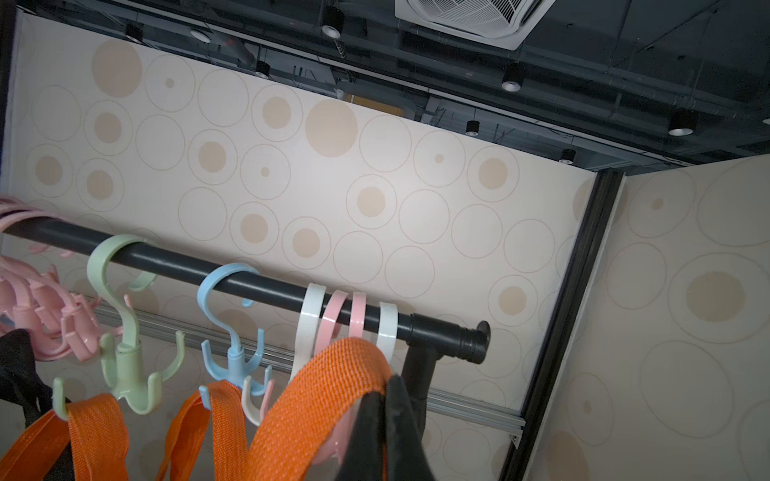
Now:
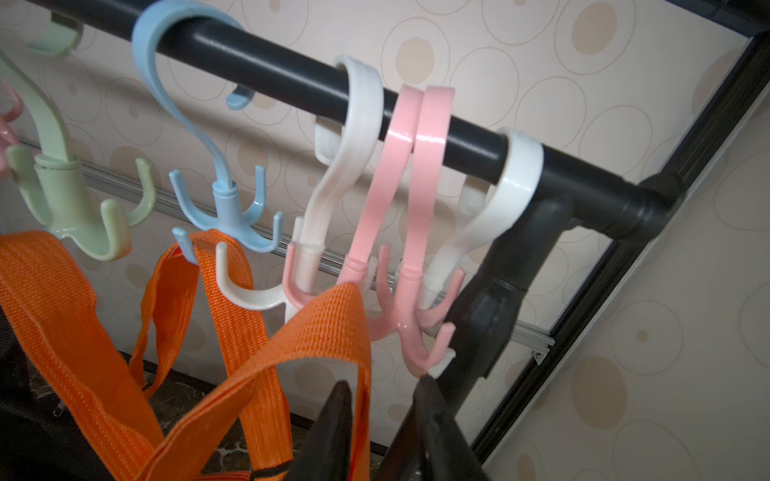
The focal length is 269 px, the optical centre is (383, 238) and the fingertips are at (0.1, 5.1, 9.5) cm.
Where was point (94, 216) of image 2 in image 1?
[143, 380]
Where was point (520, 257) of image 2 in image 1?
[416, 380]
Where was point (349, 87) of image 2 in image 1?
[304, 297]
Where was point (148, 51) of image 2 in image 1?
[206, 294]
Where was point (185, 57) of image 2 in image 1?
[223, 290]
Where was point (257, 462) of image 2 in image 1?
out of view
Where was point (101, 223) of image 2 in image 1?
[146, 387]
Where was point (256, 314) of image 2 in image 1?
[244, 451]
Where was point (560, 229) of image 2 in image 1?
[434, 360]
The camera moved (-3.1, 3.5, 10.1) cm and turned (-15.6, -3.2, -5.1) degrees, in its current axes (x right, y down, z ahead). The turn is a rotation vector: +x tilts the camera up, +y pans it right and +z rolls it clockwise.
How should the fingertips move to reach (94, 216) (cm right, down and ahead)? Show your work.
In image 1: (143, 380)
Lens distortion: small
Corrected for the turn = (143, 380) rotated by (15.6, 3.2, 5.1) degrees = (180, 275)
Shift in x = 180 - 94 = 86 px
Pixels from centre = 180 - 383 = -203 px
Depth = (focal length · move right - pixels from centre · move ahead) / shift = (269 · (-3.1) - (-203) · 10.1) / 86 = (-833.9 - (-2050.3)) / 86 = 1216.4 / 86 = 14.1 cm
Right of the camera = (x - centre x) · depth / focal length = (94 - 383) · 14.1 / 269 = -15.1 cm
Down from the camera = (y - centre y) · depth / focal length = (216 - 238) · 14.1 / 269 = -1.2 cm
From the fingertips = (right, down, depth) - fingertips = (-15.1, -1.2, 14.1) - (0.1, 5.1, 9.5) = (-15.2, -6.3, 4.6) cm
Between the fingers? no
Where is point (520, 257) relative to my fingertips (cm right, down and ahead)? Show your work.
In image 1: (416, 380)
Lens distortion: small
Corrected for the turn = (416, 380) rotated by (15.6, 3.2, 5.1) degrees = (419, 300)
Shift in x = 419 - 520 = -101 px
Pixels from centre = 419 - 383 = 36 px
Depth = (focal length · move right - pixels from centre · move ahead) / shift = (269 · (-3.1) - 36 · 10.1) / (-101) = (-833.9 - 363.6) / (-101) = -1197.5 / (-101) = 11.9 cm
Right of the camera = (x - centre x) · depth / focal length = (520 - 383) · 11.9 / 269 = 6.1 cm
Down from the camera = (y - centre y) · depth / focal length = (257 - 238) · 11.9 / 269 = 0.8 cm
From the fingertips = (right, down, depth) - fingertips = (6.1, 0.8, 11.9) - (0.1, 5.1, 9.5) = (6.0, -4.3, 2.4) cm
Between the fingers? no
